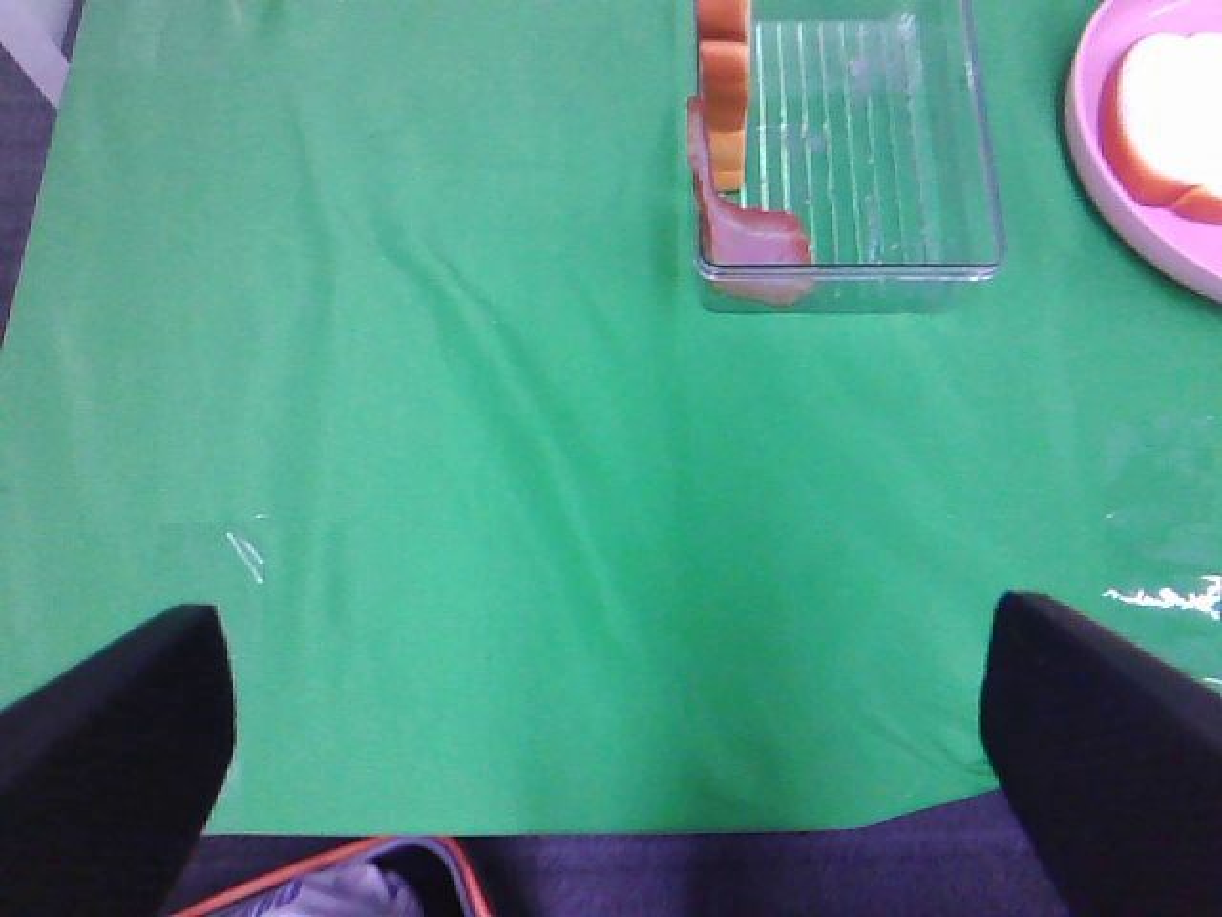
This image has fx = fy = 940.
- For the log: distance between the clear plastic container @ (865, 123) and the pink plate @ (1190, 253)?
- ~16cm.
